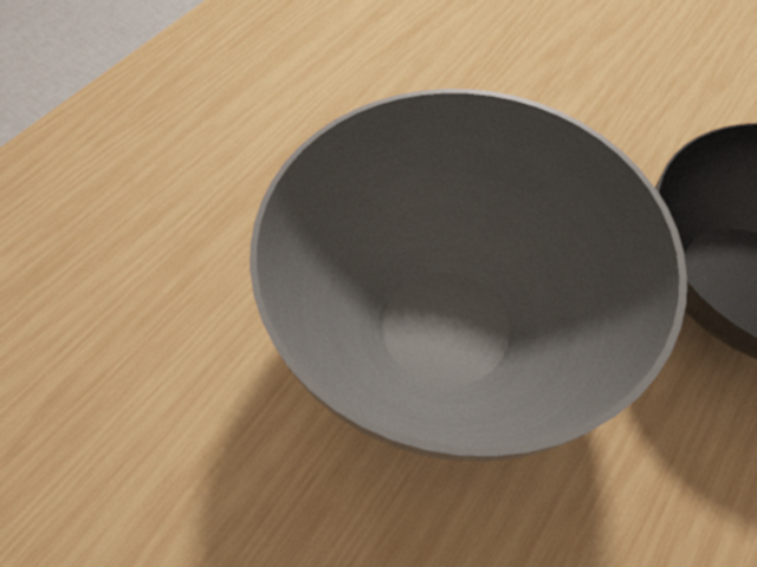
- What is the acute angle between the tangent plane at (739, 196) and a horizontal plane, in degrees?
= 43
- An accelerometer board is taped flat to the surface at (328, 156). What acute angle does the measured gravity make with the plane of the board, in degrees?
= 11
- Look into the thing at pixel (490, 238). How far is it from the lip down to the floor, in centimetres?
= 9
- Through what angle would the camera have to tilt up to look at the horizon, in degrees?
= 60
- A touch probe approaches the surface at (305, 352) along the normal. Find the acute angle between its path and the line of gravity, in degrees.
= 63
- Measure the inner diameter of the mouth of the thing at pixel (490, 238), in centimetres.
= 19
